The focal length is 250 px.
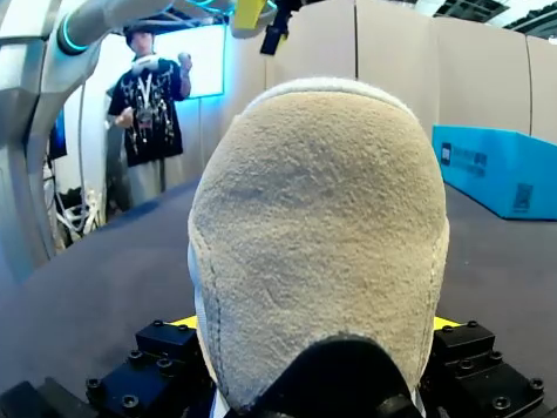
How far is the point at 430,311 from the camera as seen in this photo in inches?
2.19

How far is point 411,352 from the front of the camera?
0.171 feet

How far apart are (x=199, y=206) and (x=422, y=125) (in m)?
1.835

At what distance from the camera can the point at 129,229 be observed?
0.311 meters

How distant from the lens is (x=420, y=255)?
2.17 inches

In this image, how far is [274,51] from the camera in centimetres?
26.8

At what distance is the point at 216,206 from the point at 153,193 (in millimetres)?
1535

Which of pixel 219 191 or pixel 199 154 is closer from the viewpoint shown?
pixel 219 191

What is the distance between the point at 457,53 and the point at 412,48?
0.379 m

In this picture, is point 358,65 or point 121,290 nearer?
point 121,290

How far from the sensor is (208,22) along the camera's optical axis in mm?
1604

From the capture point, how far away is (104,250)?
250mm

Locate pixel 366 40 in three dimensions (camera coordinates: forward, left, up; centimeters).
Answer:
(128.3, -52.8, 113.0)

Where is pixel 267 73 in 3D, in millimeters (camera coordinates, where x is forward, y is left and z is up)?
(1784, 119, 1090)

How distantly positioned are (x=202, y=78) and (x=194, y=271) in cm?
211.6

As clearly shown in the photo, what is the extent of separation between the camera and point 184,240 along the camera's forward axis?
0.271m

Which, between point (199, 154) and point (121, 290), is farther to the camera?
point (199, 154)

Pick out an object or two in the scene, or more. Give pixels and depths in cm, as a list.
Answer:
- teal box [511, 173]: 24.4 cm
